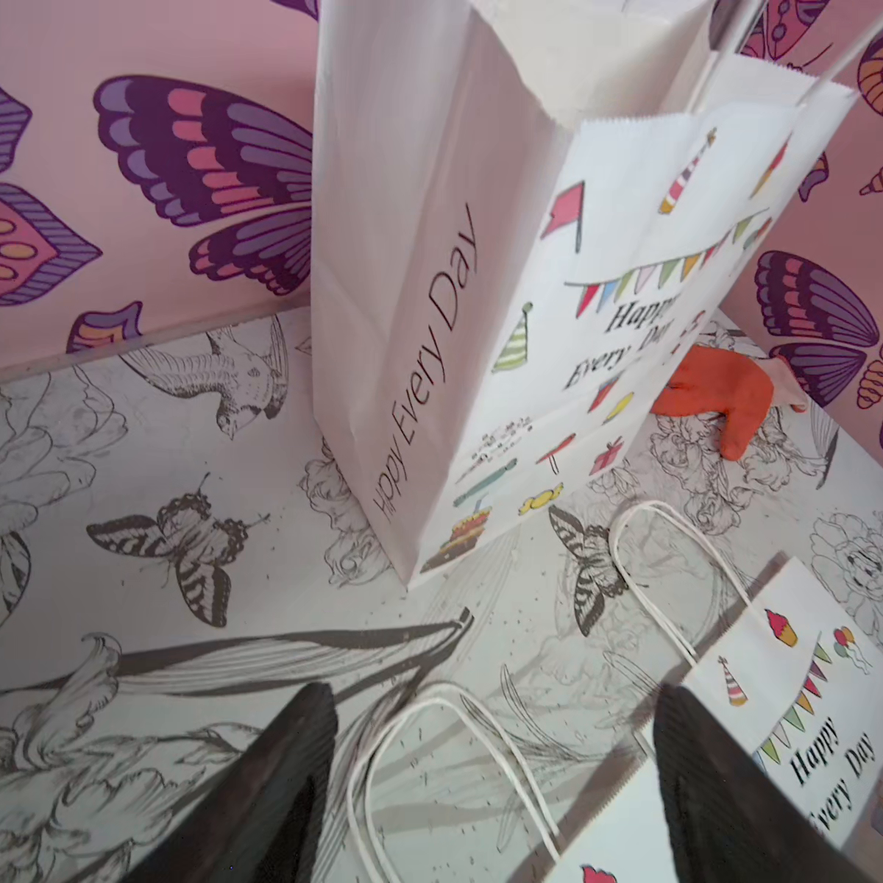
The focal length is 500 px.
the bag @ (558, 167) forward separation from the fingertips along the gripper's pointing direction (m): 0.073
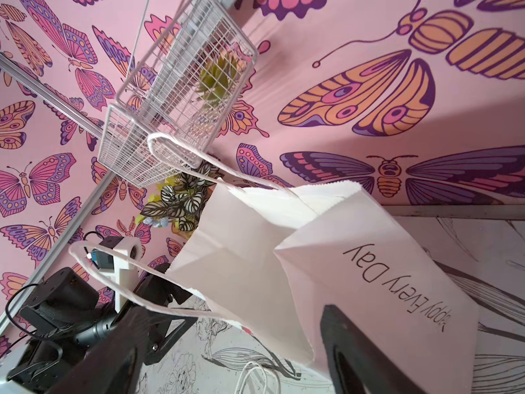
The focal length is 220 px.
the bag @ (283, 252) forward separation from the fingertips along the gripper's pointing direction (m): 0.058
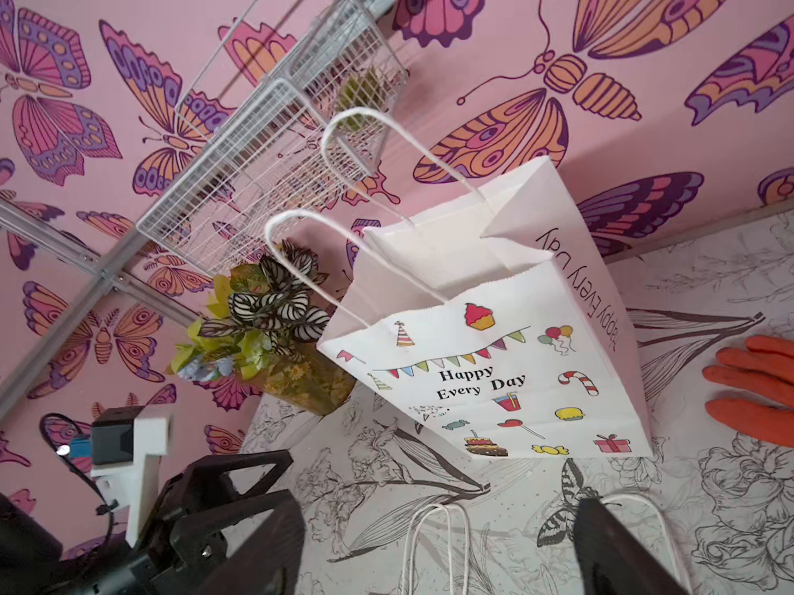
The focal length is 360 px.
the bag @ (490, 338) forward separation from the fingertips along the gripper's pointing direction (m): 0.168
